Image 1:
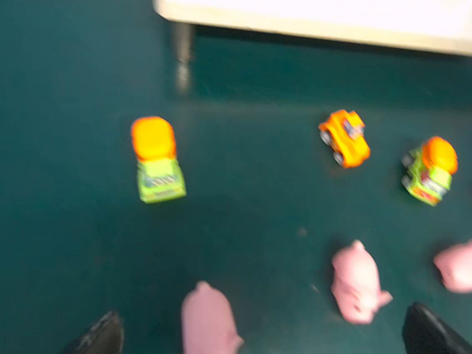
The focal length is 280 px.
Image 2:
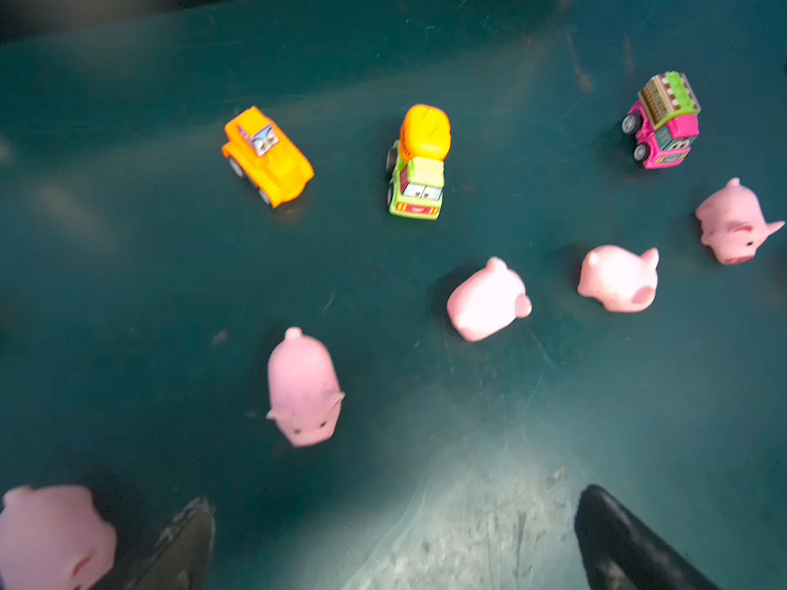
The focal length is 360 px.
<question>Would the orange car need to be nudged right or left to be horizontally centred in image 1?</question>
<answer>left</answer>
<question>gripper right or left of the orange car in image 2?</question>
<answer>right</answer>
